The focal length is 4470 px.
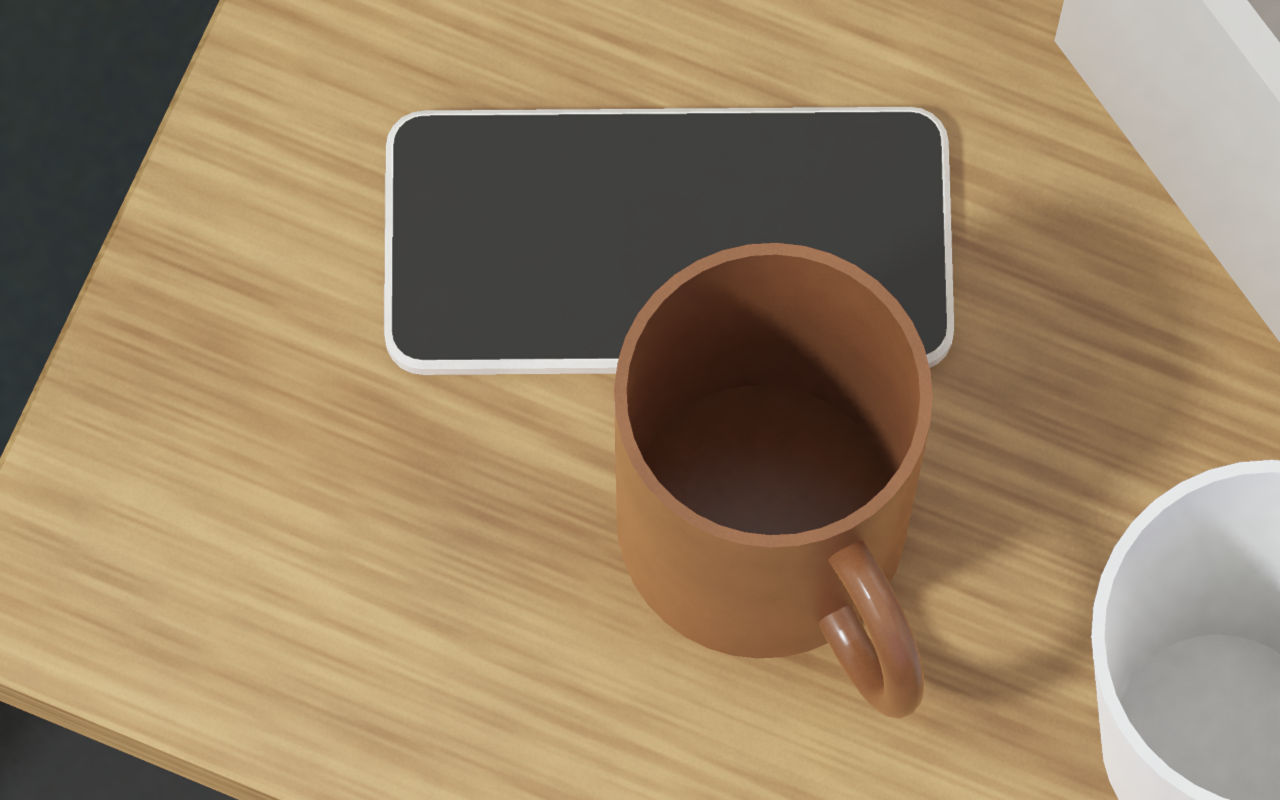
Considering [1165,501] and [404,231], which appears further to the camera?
[404,231]

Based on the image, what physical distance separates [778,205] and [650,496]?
0.496 ft

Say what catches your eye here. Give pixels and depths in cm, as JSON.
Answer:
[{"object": "phone", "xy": [633, 209], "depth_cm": 120.4}]

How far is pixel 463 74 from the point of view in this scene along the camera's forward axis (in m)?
1.225

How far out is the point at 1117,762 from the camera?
1.110m

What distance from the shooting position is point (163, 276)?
3.961 ft

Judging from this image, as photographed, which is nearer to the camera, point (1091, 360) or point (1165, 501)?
point (1165, 501)

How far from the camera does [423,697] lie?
1173mm

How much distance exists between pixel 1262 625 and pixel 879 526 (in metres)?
0.129

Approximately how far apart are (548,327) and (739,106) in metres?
0.084

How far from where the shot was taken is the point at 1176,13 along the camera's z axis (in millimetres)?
1125

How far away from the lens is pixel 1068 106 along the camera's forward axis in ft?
4.008

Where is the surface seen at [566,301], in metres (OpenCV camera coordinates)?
(-0.020, -0.026, 1.197)

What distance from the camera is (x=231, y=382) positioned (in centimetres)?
119.9

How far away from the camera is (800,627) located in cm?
114.9

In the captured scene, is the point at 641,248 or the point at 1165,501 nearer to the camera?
the point at 1165,501

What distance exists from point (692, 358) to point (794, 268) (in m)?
0.063

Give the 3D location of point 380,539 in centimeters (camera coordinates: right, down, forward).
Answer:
(-6.9, 3.7, 118.6)
